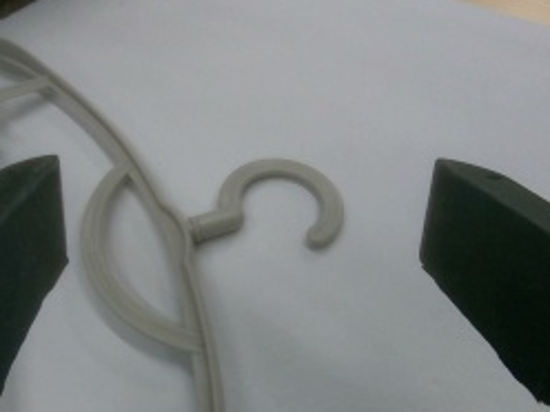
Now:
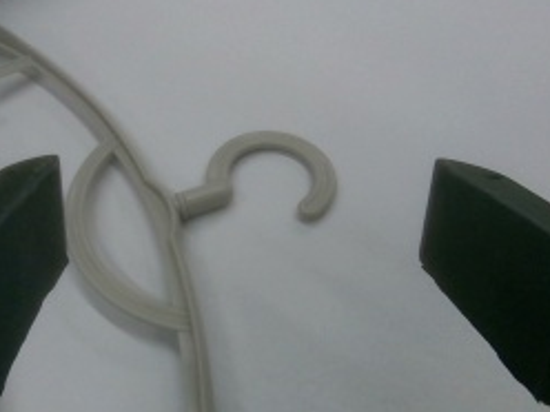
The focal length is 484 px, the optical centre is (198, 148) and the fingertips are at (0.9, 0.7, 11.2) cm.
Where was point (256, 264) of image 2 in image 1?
[266, 289]
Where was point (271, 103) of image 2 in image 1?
[280, 130]
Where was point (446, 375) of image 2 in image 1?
[449, 396]
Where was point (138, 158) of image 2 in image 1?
[152, 181]
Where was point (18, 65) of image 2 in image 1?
[35, 85]
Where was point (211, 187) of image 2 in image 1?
[223, 212]
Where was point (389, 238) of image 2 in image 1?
[394, 264]
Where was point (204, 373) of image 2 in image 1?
[217, 395]
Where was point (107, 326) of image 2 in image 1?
[123, 346]
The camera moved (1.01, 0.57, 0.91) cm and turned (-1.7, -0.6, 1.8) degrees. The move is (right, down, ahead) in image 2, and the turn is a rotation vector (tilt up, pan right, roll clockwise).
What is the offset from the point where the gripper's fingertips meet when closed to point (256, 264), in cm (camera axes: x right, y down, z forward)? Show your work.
In image 1: (266, 289)
Lens distortion: small
With the camera's turn undone = (266, 289) rotated by (1.7, 0.6, -1.8) degrees = (275, 271)
Parallax in x = 275 − 256 = 19 px
Pixels from centre = 275 − 198 = 77 px
Depth = (focal length × move right − pixels from centre × move ahead) / parallax = (484 × 1.01 − 77 × 0.91) / 19 = (488.84 − 70.07) / 19 = 418.77 / 19 = 22.0 cm
Right of the camera = (x − centre x) × depth / focal length = (256 − 198) × 22.0 / 484 = 2.6 cm
Down from the camera = (y − centre y) × depth / focal length = (264 − 148) × 22.0 / 484 = 5.3 cm
Offset = (right, down, depth) − fingertips = (2.6, 5.3, 22.0) − (0.9, 0.7, 11.2) = (1.7, 4.6, 10.8) cm
Is that point where the fingertips would close? no
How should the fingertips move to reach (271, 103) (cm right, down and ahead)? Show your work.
In image 1: (280, 130)
Lens distortion: small
With the camera's turn undone = (280, 130) rotated by (1.7, 0.6, -1.8) degrees = (285, 113)
Parallax in x = 285 − 271 = 14 px
Pixels from centre = 285 − 198 = 87 px
Depth = (focal length × move right − pixels from centre × move ahead) / parallax = (484 × 1.01 − 87 × 0.91) / 14 = (488.84 − 79.17) / 14 = 409.67 / 14 = 29.3 cm
Right of the camera = (x − centre x) × depth / focal length = (271 − 198) × 29.3 / 484 = 4.4 cm
Down from the camera = (y − centre y) × depth / focal length = (103 − 148) × 29.3 / 484 = -2.7 cm
Offset = (right, down, depth) − fingertips = (4.4, -2.7, 29.3) − (0.9, 0.7, 11.2) = (3.5, -3.4, 18.1) cm
Is that point where the fingertips would close? no
